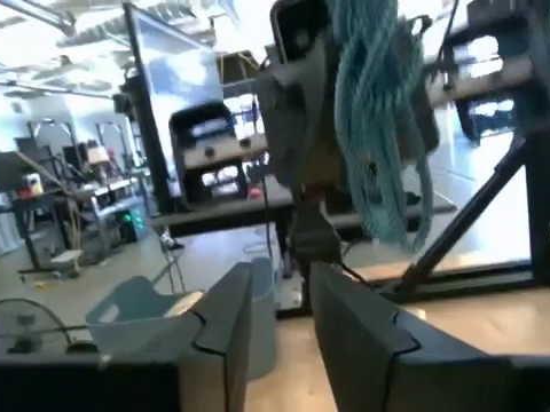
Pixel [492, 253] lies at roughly 73.4 centimeters from the camera.
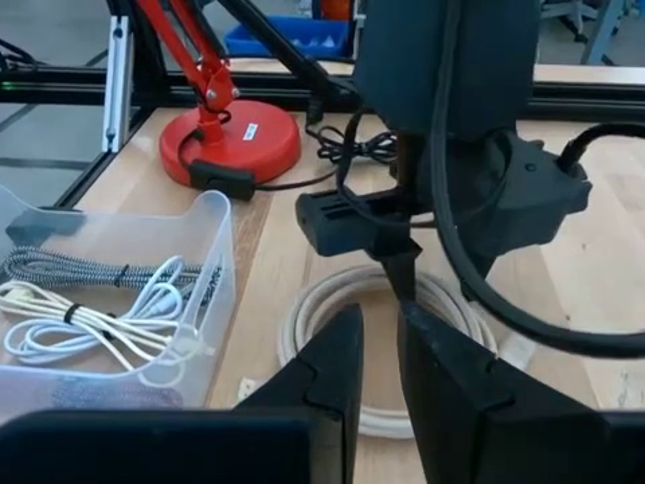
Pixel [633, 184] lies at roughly 41.7 centimeters from the camera.
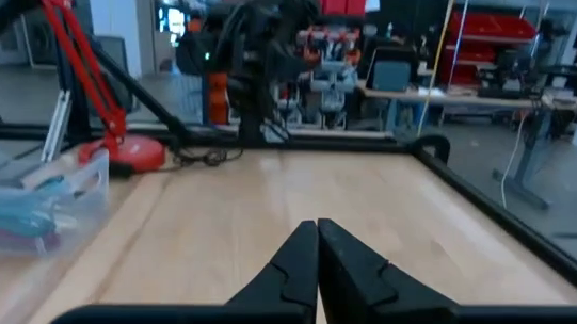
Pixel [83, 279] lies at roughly 32.8 centimeters from the camera.
